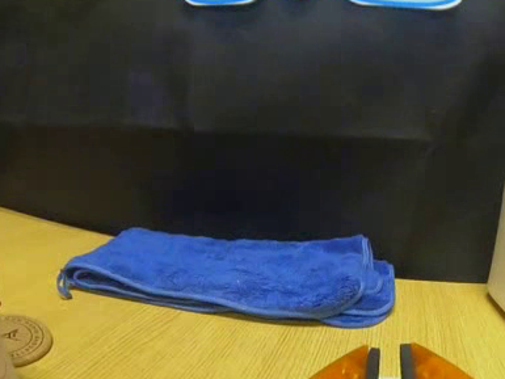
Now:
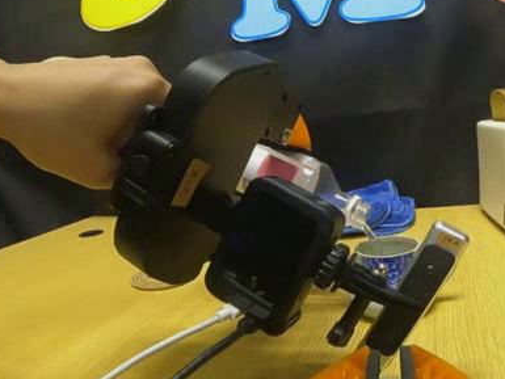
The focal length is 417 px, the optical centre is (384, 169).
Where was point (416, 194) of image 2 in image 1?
[395, 259]
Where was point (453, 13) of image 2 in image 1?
[495, 18]
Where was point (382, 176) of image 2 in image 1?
[353, 228]
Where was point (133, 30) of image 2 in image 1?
out of view
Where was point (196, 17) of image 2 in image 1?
out of view
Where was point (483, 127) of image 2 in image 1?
out of view
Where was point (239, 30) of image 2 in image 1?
out of view
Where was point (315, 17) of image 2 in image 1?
out of view
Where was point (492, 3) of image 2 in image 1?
out of view
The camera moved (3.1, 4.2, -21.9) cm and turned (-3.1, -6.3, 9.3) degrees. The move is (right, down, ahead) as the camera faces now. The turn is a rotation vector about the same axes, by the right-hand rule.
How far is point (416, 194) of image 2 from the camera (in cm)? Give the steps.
In image 1: (395, 259)
Lens distortion: too large to triangulate
Estimated depth ≈ 71.2 cm
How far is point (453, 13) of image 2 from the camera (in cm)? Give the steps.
In image 1: (495, 18)
Lens distortion: too large to triangulate
Estimated depth ≈ 65.5 cm
